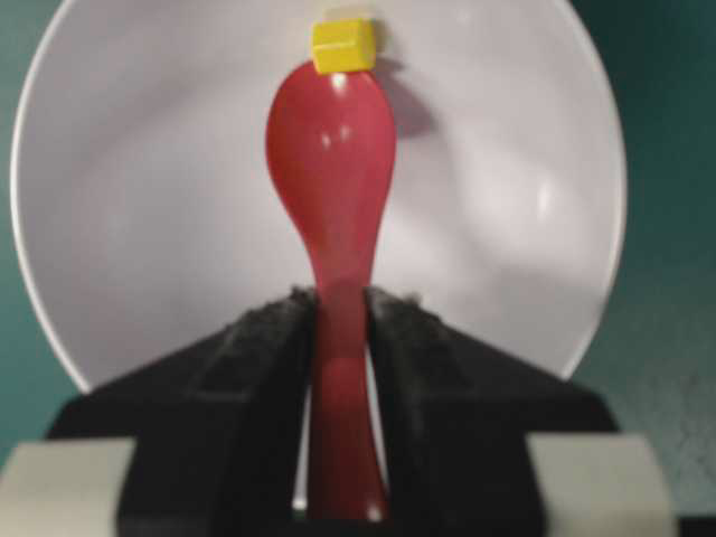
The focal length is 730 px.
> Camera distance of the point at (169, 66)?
Relative to the camera, the point at (169, 66) sits at a depth of 214 millimeters.
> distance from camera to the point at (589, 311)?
The camera sees the point at (589, 311) at a depth of 172 millimeters.
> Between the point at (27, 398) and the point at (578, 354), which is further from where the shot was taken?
Comparing the point at (27, 398) and the point at (578, 354), the more distant object is the point at (27, 398).
